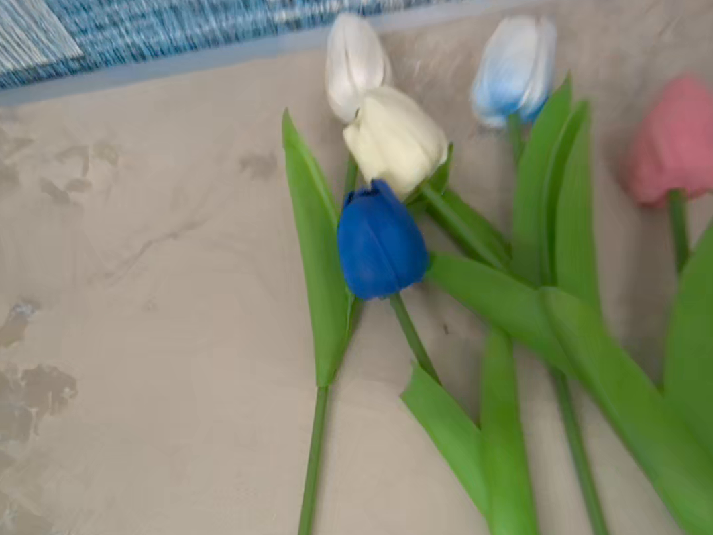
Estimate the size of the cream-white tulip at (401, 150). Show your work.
True size ≈ 3.9 cm
Opposite edges: (359, 108), (427, 176)
Size in pixels = √((427 - 359)² + (176 - 108)²) = 96 px
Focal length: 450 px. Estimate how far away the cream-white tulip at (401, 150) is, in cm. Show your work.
Depth = focal length × true size / size in pixels = 450 × 3.9 / 96 = 18.3 cm
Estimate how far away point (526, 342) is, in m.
0.176
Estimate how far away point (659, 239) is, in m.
0.191
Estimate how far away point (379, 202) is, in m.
0.179
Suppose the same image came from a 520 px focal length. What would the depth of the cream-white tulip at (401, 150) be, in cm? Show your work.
Depth = focal length × true size / size in pixels = 520 × 3.9 / 96 = 21.1 cm
